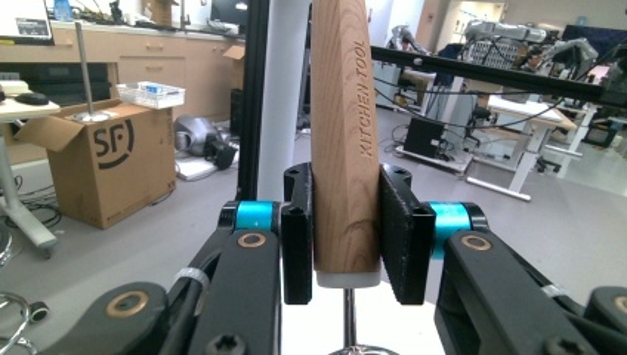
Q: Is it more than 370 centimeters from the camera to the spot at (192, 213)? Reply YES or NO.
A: NO
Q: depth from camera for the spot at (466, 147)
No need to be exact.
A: about 3.58 meters
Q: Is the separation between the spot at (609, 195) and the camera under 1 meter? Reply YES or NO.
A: NO
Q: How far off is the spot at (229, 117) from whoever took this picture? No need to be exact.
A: about 3.27 meters
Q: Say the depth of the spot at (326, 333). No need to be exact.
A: about 0.46 meters
